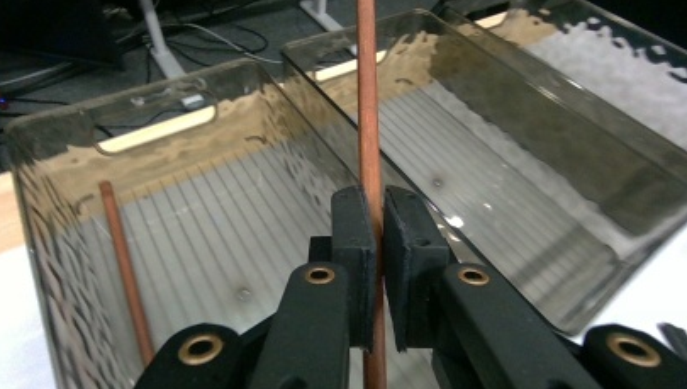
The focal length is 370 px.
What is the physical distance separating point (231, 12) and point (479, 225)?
1.764 metres

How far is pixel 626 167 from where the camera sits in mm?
264

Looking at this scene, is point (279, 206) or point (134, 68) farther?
point (134, 68)

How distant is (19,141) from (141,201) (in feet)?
0.259

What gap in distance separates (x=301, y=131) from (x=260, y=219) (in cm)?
7.2

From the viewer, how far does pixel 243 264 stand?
9.72 inches

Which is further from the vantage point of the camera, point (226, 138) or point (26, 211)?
point (226, 138)

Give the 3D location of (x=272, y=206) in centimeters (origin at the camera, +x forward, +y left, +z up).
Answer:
(27.7, 5.4, -0.9)

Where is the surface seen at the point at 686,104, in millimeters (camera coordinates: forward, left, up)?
(353, -328, 86)

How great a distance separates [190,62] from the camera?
4.736ft

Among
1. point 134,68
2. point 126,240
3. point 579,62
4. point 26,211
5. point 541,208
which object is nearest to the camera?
point 26,211

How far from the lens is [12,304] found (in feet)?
0.729

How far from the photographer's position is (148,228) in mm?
256

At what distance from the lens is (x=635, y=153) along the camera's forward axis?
0.256 metres

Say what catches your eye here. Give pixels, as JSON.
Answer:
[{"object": "brown chopstick", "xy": [368, 99]}]

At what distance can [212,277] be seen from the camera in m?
0.239

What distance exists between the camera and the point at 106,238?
24.8 cm

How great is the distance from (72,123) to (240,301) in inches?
5.98
